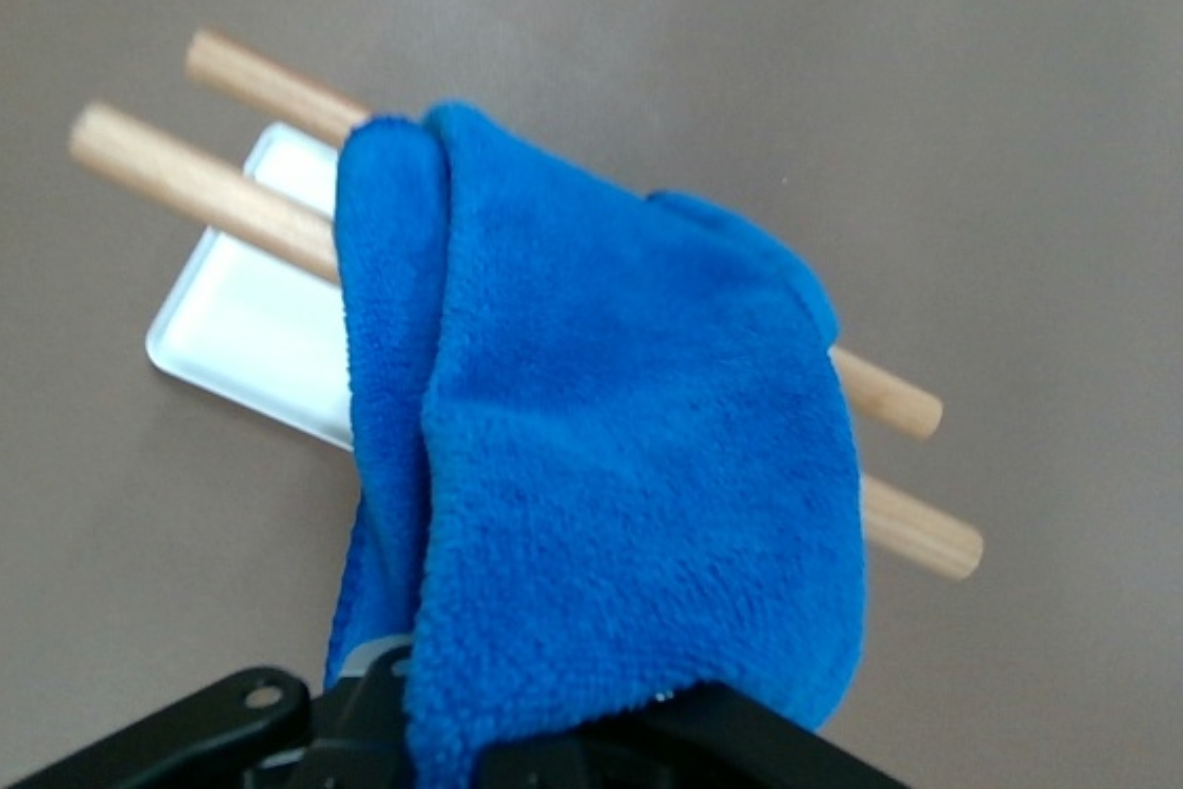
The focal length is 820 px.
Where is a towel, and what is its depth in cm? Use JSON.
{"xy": [608, 513], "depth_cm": 10.8}
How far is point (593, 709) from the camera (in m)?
0.094
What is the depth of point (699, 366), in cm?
13.4
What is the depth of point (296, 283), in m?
0.311
